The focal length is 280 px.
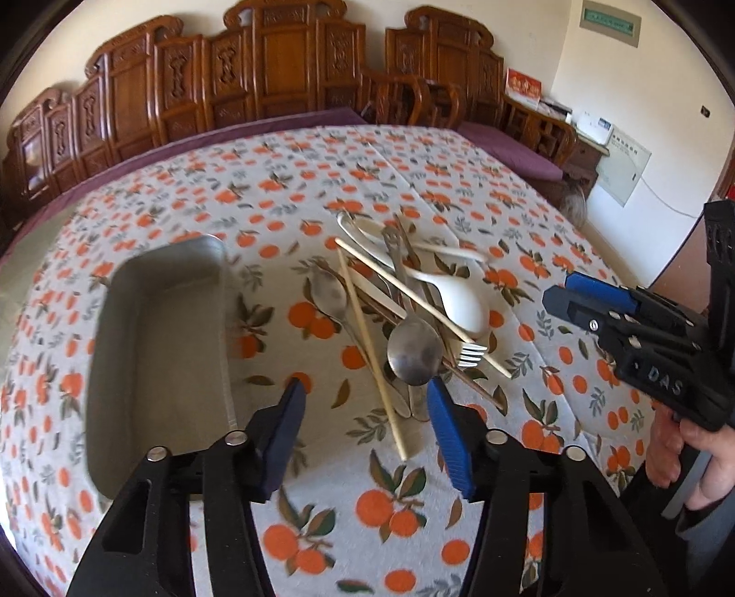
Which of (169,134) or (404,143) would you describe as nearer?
(404,143)

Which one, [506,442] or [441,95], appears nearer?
[506,442]

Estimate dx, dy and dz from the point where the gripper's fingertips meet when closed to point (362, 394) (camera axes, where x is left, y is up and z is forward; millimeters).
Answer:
(3, -26, 72)

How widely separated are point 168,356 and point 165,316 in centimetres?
4.6

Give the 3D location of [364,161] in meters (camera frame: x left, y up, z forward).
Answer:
(0.005, 0.259, 0.438)

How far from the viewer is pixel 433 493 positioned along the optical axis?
162mm

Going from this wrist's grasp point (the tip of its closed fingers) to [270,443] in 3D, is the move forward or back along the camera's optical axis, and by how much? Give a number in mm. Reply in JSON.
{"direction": "back", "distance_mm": 54}

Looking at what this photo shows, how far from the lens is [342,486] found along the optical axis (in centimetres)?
16.1

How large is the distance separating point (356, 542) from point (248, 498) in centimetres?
12.7

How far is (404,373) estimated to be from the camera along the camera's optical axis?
203 millimetres

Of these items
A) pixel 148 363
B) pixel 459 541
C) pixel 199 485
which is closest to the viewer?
pixel 199 485

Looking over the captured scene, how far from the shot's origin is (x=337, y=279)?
10.39 inches

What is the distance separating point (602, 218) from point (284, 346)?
6.349 ft

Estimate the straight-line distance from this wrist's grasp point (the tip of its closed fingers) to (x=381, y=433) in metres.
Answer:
0.076

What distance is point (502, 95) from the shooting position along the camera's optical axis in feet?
3.563

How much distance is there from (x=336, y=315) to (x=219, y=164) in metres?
0.407

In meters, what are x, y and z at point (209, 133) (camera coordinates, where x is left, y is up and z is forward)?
(0.631, 0.716, 0.830)

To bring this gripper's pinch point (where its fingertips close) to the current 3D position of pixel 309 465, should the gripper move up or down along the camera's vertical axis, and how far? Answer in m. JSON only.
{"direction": "down", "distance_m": 0.068}

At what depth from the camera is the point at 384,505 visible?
15.5 centimetres

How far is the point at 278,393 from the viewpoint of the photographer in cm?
19.6

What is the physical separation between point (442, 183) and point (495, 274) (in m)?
0.209

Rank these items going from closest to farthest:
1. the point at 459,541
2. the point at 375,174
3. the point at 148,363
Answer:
the point at 459,541 → the point at 148,363 → the point at 375,174

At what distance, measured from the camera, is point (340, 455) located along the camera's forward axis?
17.4 cm

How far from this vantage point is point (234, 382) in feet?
0.506

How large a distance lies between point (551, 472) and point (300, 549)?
0.525 feet

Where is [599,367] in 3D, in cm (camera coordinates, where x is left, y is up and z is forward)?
(-25.9, -6.1, 23.2)
